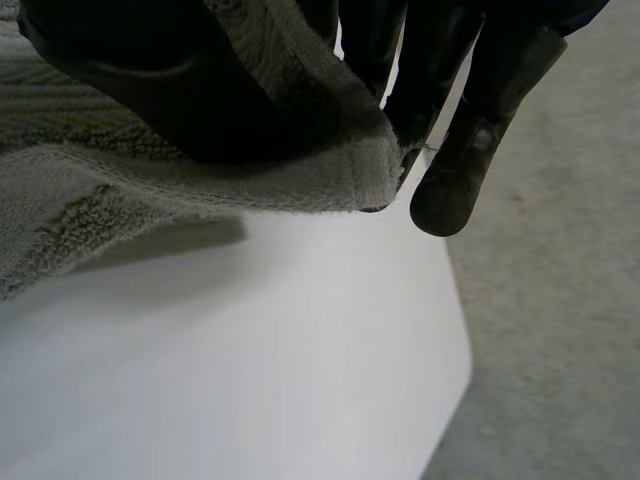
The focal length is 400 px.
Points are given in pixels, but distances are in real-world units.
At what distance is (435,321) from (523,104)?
30.0 centimetres

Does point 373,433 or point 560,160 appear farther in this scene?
point 560,160

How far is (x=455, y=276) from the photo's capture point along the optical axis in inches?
23.21

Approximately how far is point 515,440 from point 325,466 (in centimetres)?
42.8

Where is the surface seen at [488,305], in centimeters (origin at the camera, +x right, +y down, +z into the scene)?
(25.0, 10.0, 57.1)

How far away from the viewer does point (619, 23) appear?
0.432 m

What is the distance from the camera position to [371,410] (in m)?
0.363

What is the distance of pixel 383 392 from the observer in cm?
38.4

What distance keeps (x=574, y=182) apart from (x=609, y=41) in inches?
6.26

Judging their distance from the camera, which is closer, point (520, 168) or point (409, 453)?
point (409, 453)

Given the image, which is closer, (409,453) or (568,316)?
(409,453)

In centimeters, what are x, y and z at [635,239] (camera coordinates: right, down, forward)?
(37.6, 0.3, 45.9)

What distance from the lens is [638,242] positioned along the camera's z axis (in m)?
0.458

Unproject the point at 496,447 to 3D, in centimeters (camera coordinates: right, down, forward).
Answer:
(27.9, 32.7, 60.5)

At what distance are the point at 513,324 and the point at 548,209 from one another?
0.554 ft

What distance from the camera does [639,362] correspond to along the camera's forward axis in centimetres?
48.0

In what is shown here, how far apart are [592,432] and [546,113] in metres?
0.426

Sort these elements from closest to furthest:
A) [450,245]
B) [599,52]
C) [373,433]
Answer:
[373,433] → [599,52] → [450,245]

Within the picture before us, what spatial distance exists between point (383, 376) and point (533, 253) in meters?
0.286

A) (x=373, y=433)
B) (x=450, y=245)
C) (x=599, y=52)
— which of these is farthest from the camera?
(x=450, y=245)

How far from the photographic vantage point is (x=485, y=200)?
0.546 metres

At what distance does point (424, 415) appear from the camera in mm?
448

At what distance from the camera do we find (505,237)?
54.1 cm
